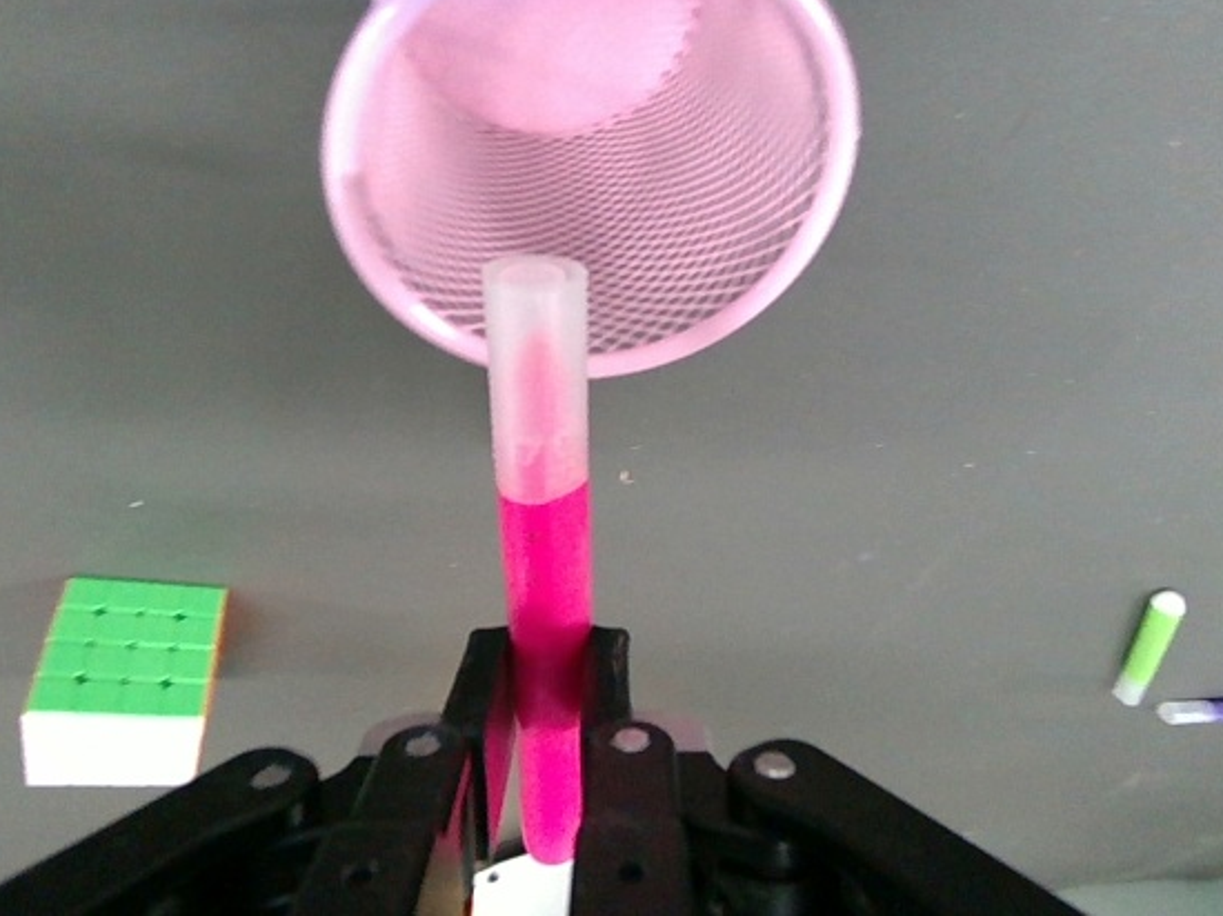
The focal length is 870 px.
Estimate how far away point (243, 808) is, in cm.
10.3
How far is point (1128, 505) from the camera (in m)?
0.425
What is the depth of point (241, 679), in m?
0.422
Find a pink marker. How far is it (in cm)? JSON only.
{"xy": [537, 294], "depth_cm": 11.2}
